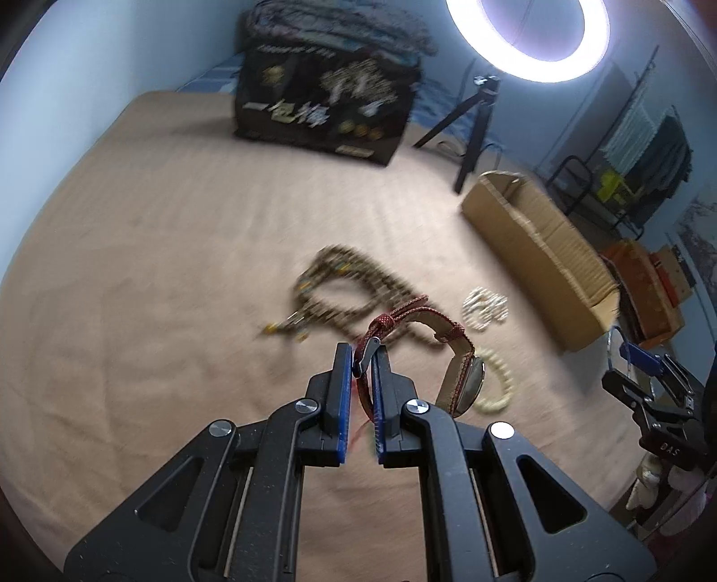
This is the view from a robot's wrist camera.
Do you see a wristwatch anywhere? Return a boolean.
true
So how far away from us is the spot at pixel (157, 100) in this picture?
approximately 32.0 centimetres
